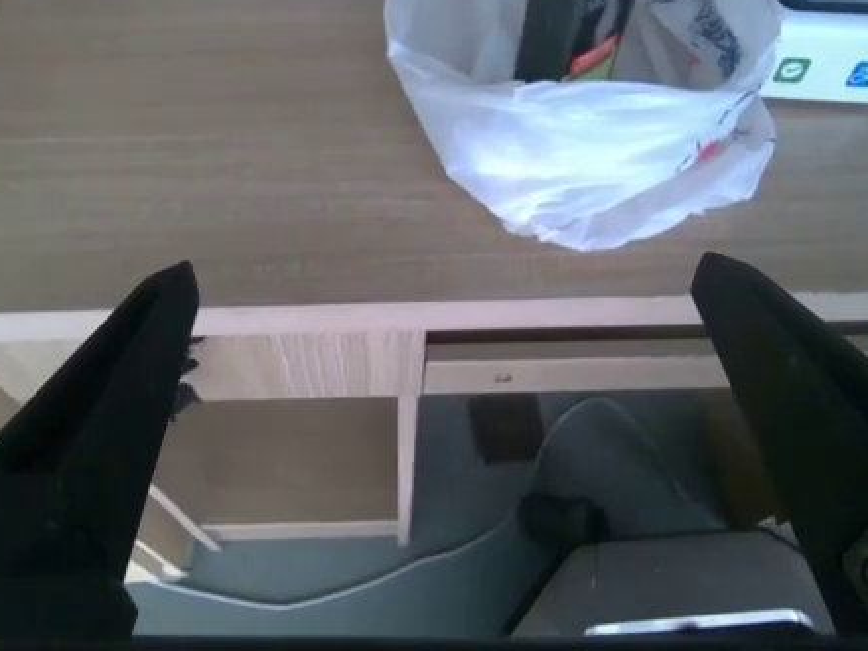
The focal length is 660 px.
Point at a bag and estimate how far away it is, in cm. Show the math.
Location: (590, 158)
Endpoints: (409, 95), (758, 95)
Span in pixels = 758 − 409 = 349 px
Physical span ≈ 16.6 cm
Distance = focal length × physical span / span in pixels = 660 × 16.6 / 349 = 31.4 cm
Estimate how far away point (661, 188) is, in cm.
31.4
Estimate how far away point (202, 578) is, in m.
0.869
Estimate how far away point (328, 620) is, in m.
0.841
